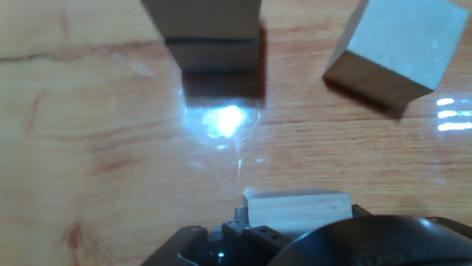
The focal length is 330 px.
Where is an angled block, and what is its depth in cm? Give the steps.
Position in the image: (202, 55)
Opposite edges: (172, 55), (258, 55)
Apparent span = 258 - 172 = 86 px
Physical span ~ 5.8 cm
Distance from the camera = focal length * physical span / apparent span = 330 * 5.8 / 86 = 22.3 cm
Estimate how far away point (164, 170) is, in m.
0.254
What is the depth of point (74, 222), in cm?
25.0
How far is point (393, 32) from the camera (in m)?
0.203
